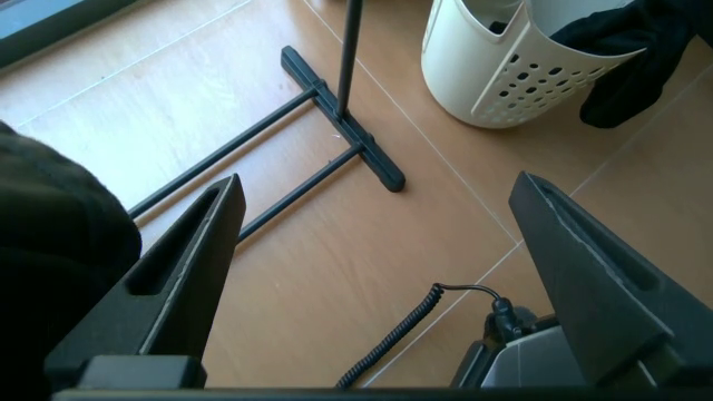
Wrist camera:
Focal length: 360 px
Q: Please tell me whether the surface at (289,381) or the surface at (187,45) is farther from the camera.
A) the surface at (289,381)
B) the surface at (187,45)
A: B)
Q: Please tell me whether the surface at (286,46) or the surface at (306,275) is farther from the camera.
A) the surface at (306,275)
B) the surface at (286,46)
A: B)
Q: What is the depth value of the surface at (381,245)?
A) 246cm
B) 138cm
C) 439cm
D) 77cm
A: D)
Q: How far away does the surface at (577,119) sit from the point where this was shot?
A) 86cm
B) 153cm
A: A)
Q: what depth is the surface at (634,217) at
A) 16cm
B) 79cm
C) 36cm
A: B)
Q: Estimate how far the surface at (577,119) lies from the surface at (187,45) in the physical scene.
A) 97cm
B) 147cm
A: A)
